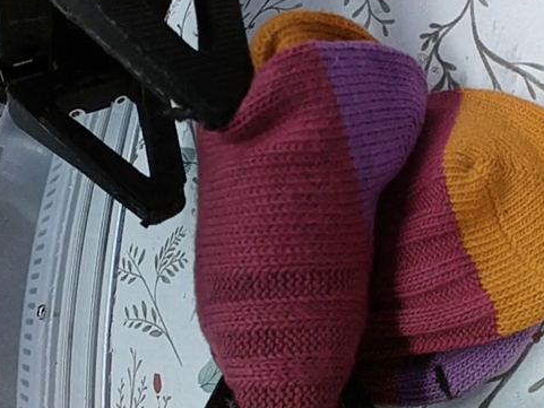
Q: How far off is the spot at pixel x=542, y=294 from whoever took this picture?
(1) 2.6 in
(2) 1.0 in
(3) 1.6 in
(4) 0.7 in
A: (1)
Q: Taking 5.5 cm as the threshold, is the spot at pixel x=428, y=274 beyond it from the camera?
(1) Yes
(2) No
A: (1)
